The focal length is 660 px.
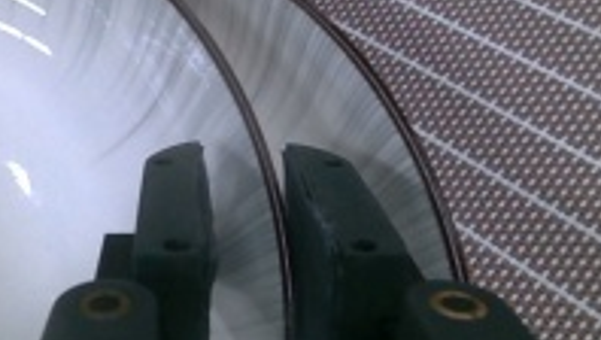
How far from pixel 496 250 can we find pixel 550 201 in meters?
0.014

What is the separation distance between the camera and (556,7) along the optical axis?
15.3cm

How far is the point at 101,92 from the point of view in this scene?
0.429 feet

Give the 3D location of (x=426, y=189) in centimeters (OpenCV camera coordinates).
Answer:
(1.9, 0.3, 10.5)

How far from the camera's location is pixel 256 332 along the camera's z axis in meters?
0.092

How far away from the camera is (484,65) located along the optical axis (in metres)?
0.150

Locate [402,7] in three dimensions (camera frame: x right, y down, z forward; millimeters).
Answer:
(23, -38, 159)

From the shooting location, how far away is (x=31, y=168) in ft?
0.475

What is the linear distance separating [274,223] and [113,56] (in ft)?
0.177

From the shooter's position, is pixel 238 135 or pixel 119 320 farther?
pixel 238 135

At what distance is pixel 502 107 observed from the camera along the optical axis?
0.146 metres

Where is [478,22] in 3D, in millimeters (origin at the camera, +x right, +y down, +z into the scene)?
(39, -33, 155)

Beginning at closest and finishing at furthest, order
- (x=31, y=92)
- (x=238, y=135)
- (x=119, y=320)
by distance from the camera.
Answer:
(x=119, y=320), (x=238, y=135), (x=31, y=92)

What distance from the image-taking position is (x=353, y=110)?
0.120 m

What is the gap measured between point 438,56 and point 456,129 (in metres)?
0.018

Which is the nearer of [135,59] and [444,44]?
[135,59]

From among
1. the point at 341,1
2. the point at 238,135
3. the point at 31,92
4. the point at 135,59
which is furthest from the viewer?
the point at 341,1

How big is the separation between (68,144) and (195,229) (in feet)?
0.237

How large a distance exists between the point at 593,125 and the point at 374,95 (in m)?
0.051

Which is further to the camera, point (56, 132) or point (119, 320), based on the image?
point (56, 132)

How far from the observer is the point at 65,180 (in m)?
0.140

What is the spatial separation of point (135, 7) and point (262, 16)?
0.087ft

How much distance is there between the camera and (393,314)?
7.9 cm
